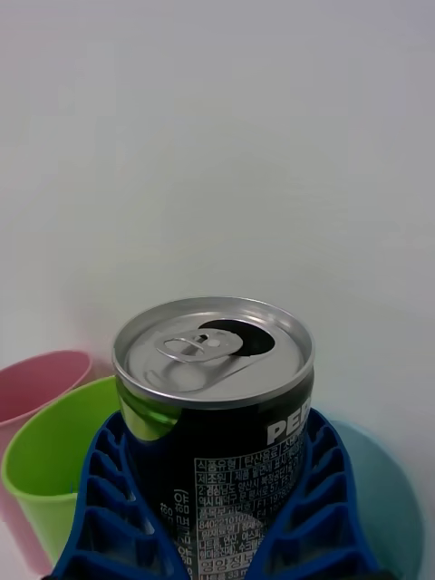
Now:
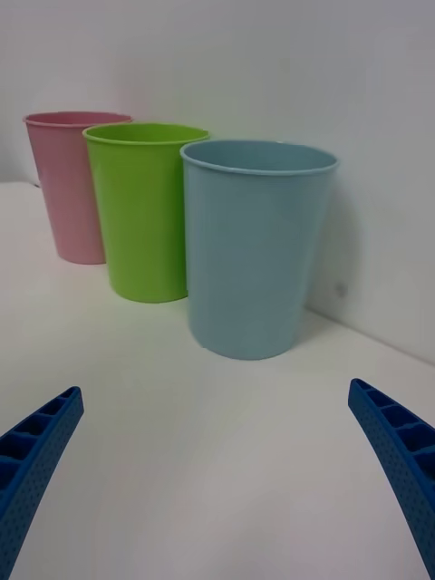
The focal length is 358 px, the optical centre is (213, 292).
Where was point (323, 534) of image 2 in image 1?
out of view
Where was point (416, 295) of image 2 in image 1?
out of view
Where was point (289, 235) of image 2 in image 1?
out of view
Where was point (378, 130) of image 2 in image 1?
out of view
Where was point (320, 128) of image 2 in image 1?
[348, 383]
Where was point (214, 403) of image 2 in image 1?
out of view
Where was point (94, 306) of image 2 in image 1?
out of view
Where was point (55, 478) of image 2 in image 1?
out of view
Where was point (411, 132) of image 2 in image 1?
out of view
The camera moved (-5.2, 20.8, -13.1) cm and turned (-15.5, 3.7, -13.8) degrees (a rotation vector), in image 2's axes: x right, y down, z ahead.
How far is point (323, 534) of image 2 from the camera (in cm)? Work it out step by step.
Same point in image 1: out of view, so can't triangulate
Depth by eye ~ 26.7 cm
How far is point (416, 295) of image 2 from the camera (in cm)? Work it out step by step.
Same point in image 1: out of view, so can't triangulate
Depth by eye ~ 41.8 cm
